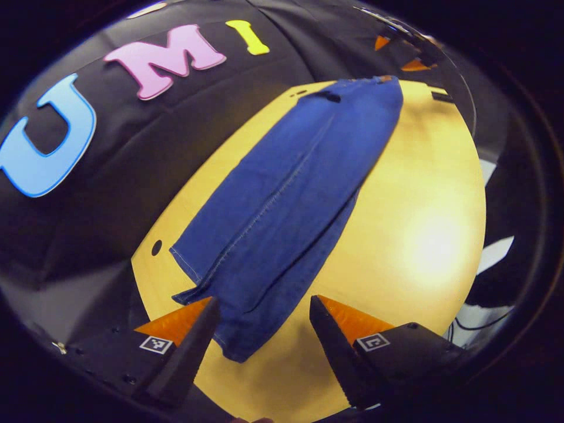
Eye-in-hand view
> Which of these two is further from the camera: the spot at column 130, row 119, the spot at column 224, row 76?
the spot at column 224, row 76
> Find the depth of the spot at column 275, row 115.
around 642 mm
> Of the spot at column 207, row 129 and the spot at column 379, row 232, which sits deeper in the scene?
the spot at column 207, row 129
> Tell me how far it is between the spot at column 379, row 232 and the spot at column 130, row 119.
around 616 mm
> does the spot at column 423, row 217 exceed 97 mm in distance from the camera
yes
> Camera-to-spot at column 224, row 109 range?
around 575 mm
